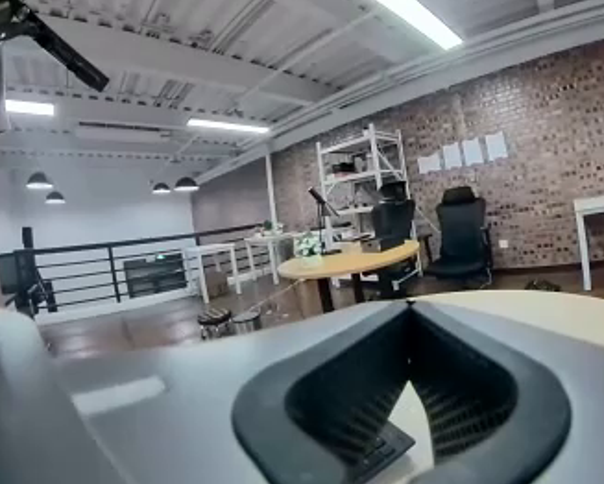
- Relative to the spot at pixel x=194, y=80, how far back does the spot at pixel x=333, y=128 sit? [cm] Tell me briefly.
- I'd say 131 cm.
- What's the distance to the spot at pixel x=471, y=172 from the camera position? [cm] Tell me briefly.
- Approximately 260 cm.
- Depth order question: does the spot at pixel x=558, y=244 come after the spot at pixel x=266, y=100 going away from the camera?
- No
